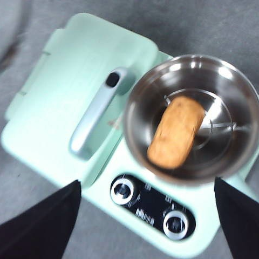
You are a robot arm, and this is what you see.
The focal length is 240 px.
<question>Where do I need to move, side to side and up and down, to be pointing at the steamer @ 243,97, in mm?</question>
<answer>right 100 mm and up 10 mm</answer>
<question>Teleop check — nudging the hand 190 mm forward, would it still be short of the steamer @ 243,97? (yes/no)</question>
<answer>no</answer>
